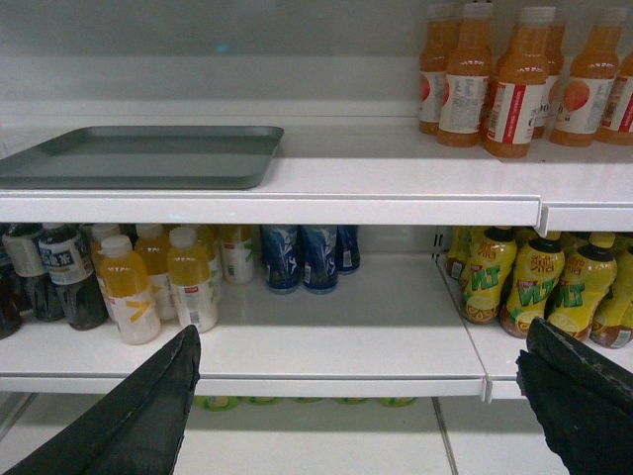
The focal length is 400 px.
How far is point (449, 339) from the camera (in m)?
0.673
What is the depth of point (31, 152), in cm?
55.4
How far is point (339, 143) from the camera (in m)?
0.648
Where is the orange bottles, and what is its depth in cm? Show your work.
Location: (514, 80)
Edges: (496, 76), (545, 85)
Size in the image = √((545 − 496)² + (85 − 76)²) = 50 px
Actual size ≈ 6.7 cm
Depth = focal length × actual size ÷ size in the image = 400 × 6.7 ÷ 50 = 53.6 cm
